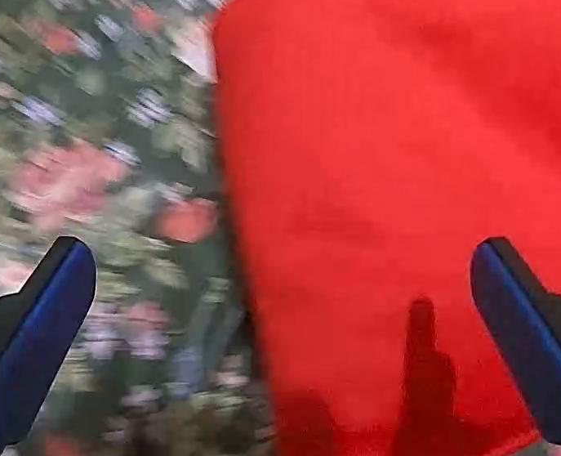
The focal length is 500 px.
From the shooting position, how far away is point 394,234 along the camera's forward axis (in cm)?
17.2

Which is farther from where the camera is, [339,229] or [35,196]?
[35,196]

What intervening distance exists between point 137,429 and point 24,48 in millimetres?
254

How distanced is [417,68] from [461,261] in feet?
0.29

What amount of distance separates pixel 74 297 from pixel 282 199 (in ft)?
0.30

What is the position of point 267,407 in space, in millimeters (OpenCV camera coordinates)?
(-5, 78, 206)

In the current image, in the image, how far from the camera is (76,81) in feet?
0.94

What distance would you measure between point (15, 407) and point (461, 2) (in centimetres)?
23.5

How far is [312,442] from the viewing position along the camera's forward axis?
148 millimetres

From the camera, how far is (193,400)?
207 mm

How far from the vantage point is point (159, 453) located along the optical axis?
197 mm

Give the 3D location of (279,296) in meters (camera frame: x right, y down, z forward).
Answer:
(0.000, 0.023, 0.168)

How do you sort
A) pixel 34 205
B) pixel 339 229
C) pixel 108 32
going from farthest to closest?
1. pixel 108 32
2. pixel 34 205
3. pixel 339 229

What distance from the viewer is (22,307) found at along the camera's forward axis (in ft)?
0.28

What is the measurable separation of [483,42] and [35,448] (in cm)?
27.1

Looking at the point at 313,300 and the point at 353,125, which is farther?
the point at 353,125

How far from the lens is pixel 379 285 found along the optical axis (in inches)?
6.44

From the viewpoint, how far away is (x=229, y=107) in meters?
0.20

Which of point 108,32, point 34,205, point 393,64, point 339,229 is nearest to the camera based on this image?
point 339,229

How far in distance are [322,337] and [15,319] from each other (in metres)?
0.10

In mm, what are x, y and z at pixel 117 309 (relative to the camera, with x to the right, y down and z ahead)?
(-73, 39, 218)

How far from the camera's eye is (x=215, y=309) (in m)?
0.23

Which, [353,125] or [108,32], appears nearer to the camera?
[353,125]
